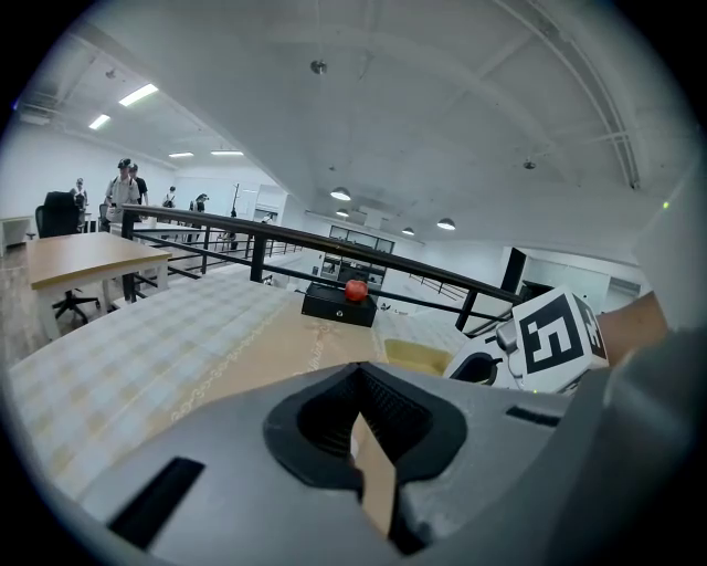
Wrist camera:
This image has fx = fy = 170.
Need depth of the yellow container @ column 419, row 357 from the camera. Reply in plain English.
About 11.6 inches.
How far do you reckon the yellow container @ column 419, row 357 is from the point at column 266, row 377? Reply in plain English.
Approximately 11.2 inches.
What's the depth of the point at column 358, row 255 in this frame? Reply in plain English.
About 35.6 inches.
Can you tell me which is farther away, the point at column 315, row 147 or the point at column 438, row 154? Reply in plain English.
The point at column 315, row 147 is farther.
